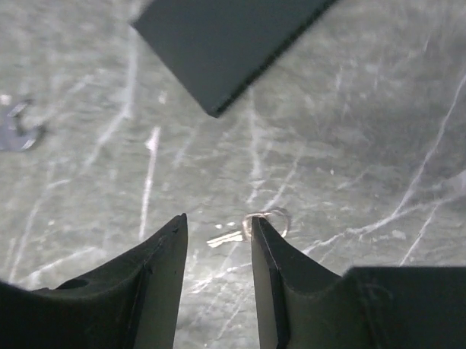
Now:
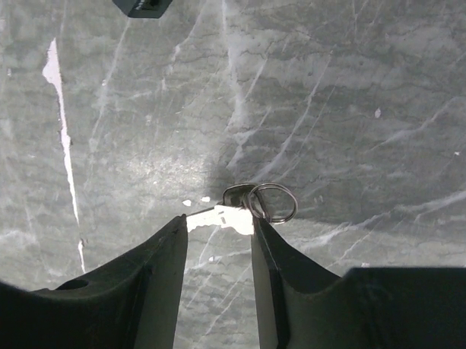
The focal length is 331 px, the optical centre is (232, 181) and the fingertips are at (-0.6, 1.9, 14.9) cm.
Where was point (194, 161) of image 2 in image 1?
[226, 198]
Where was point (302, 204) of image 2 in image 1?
[291, 227]
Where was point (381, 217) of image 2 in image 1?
[339, 236]
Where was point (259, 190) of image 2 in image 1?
[265, 217]
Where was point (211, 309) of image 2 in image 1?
[224, 314]
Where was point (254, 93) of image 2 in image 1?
[265, 159]
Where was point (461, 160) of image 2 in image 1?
[379, 199]
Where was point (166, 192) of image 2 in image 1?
[206, 219]
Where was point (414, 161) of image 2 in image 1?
[354, 200]
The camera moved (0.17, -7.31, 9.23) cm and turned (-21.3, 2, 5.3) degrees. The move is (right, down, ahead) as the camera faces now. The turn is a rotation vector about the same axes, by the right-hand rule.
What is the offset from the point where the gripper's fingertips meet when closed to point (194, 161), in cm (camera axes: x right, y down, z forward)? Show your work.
In image 1: (226, 198)
Lens distortion: small
With the camera's turn undone = (226, 198) rotated by (21.3, -2, -5.3) degrees = (209, 72)
Shift in y = 72 - 161 = -89 px
Pixels from centre = 72 - 181 = -109 px
Depth = (focal length * move down - pixels from centre * move ahead) / shift = (331 * (-7.31) - (-109) * 9.23) / (-89) = (-2419.61 - (-1006.07)) / (-89) = -1413.54 / (-89) = 15.9 cm
Right of the camera = (x - centre x) * depth / focal length = (194 - 232) * 15.9 / 331 = -1.8 cm
Down from the camera = (y - centre y) * depth / focal length = (161 - 181) * 15.9 / 331 = -1.0 cm
Offset = (right, down, depth) - fingertips = (-1.8, -1.0, 15.9) - (-0.6, 1.9, 14.9) = (-1.2, -2.9, 1.0) cm
Is that point where the fingertips would close? no
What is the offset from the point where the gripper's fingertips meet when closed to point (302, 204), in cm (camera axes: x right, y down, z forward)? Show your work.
In image 1: (291, 227)
Lens distortion: small
With the camera's turn undone = (291, 227) rotated by (21.3, -2, -5.3) degrees = (278, 97)
Shift in y = 97 - 204 = -107 px
Pixels from centre = 97 - 181 = -84 px
Depth = (focal length * move down - pixels from centre * move ahead) / shift = (331 * (-7.31) - (-84) * 9.23) / (-107) = (-2419.61 - (-775.32)) / (-107) = -1644.29 / (-107) = 15.4 cm
Right of the camera = (x - centre x) * depth / focal length = (302 - 232) * 15.4 / 331 = 3.3 cm
Down from the camera = (y - centre y) * depth / focal length = (204 - 181) * 15.4 / 331 = 1.1 cm
Offset = (right, down, depth) - fingertips = (3.3, 1.1, 15.4) - (-0.6, 1.9, 14.9) = (3.9, -0.8, 0.5) cm
Is that point where the fingertips would close? maybe
